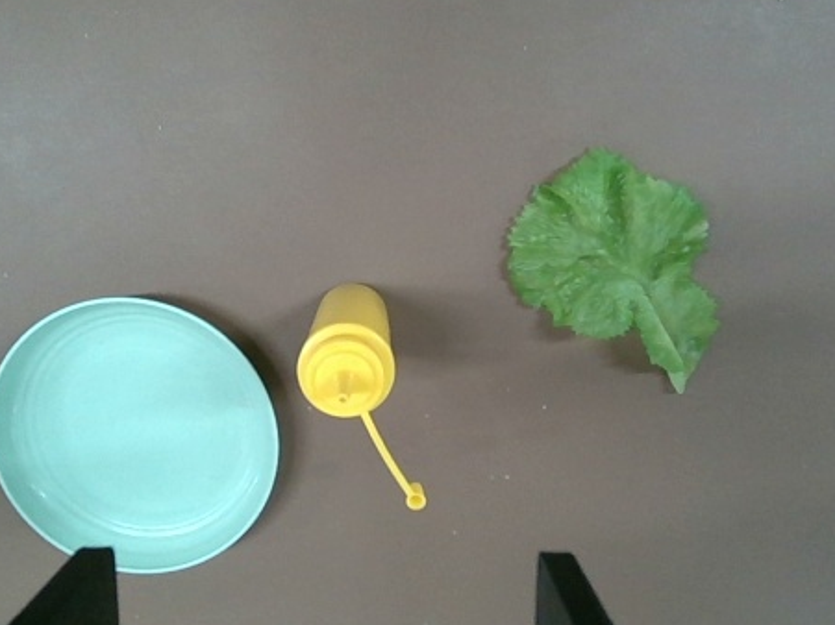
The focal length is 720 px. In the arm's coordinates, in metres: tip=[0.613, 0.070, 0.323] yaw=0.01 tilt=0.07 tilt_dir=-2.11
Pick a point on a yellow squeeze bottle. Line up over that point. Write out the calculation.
Yellow squeeze bottle: pixel (345, 361)
Going straight down, the gripper lands at: (367, 369)
Offset right in the image ≈ -0.010 m
Offset up in the image ≈ 0.004 m
Image right, in the arm's axes = (cos(yaw), sin(yaw)) = (cos(0.01), sin(0.01)) = (1.000, 0.010)
Image up, in the arm's axes = (-sin(yaw), cos(yaw)) = (-0.010, 1.000)
Move = offset right × image right + offset up × image up = -0.010 × (1.000, 0.010) + 0.004 × (-0.010, 1.000) = (-0.010, 0.004) m
Target = tip + move = (0.613, 0.070) + (-0.010, 0.004) = (0.603, 0.074) m
Length of the move = √((-0.010)² + 0.004²) = 0.011 m
Lined up before the move (within 0.02 m)? 0.011 < 0.02, so yes
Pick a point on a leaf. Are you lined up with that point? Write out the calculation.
Leaf: pixel (608, 239)
Going straight down, the gripper lands at: (367, 369)
Offset right in the image ≈ 0.150 m
Offset up in the image ≈ 0.048 m
Image right, in the arm's axes = (cos(yaw), sin(yaw)) = (cos(0.01), sin(0.01)) = (1.000, 0.010)
Image up, in the arm's axes = (-sin(yaw), cos(yaw)) = (-0.010, 1.000)
Move = offset right × image right + offset up × image up = 0.150 × (1.000, 0.010) + 0.048 × (-0.010, 1.000) = (0.150, 0.050) m
Target = tip + move = (0.613, 0.070) + (0.150, 0.050) = (0.763, 0.120) m
Length of the move = √(0.150² + 0.050²) = 0.158 m
Lined up (within 0.02 m)? 0.158 ≥ 0.02, so no
